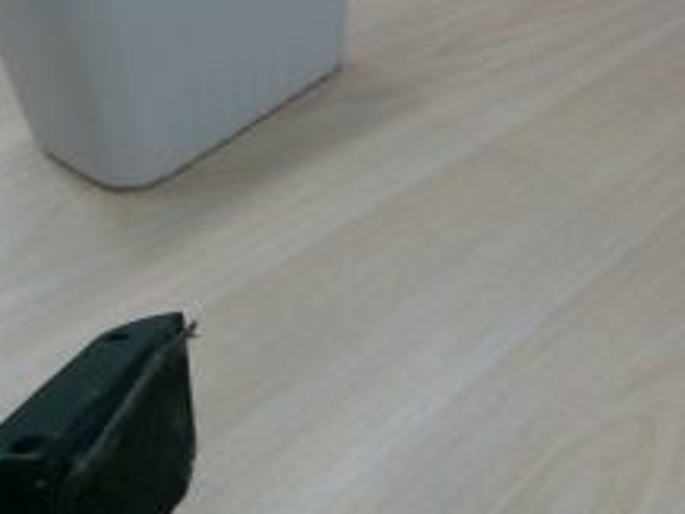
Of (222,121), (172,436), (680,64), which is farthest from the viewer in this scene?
(680,64)

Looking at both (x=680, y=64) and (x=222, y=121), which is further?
(x=680, y=64)

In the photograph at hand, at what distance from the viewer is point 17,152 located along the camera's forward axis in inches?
11.41

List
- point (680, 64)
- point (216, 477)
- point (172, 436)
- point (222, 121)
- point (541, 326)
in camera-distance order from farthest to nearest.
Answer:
1. point (680, 64)
2. point (222, 121)
3. point (541, 326)
4. point (216, 477)
5. point (172, 436)

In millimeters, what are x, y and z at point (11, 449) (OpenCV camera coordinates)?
(-32, 18, 67)

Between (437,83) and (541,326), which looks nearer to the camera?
(541,326)

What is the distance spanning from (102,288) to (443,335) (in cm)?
11.7

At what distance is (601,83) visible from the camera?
348 mm

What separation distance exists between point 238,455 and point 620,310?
143mm

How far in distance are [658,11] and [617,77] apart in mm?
92

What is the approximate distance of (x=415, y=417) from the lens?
20.7 cm

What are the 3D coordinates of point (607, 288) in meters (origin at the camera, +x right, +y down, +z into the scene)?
(0.099, 0.012, 0.248)

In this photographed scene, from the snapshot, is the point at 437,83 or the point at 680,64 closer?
the point at 437,83

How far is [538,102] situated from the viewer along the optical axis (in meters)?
0.33

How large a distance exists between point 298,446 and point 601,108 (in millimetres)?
232

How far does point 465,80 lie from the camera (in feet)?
1.13

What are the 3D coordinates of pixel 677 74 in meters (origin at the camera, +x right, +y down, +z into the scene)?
(0.179, -0.098, 0.358)

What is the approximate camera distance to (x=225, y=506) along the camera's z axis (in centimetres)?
18.6

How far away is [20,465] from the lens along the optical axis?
0.211ft

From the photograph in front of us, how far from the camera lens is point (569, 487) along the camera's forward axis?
192 millimetres

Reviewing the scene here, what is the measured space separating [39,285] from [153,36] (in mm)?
95

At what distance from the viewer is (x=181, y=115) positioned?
0.28 metres

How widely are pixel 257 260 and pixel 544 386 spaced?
110 millimetres
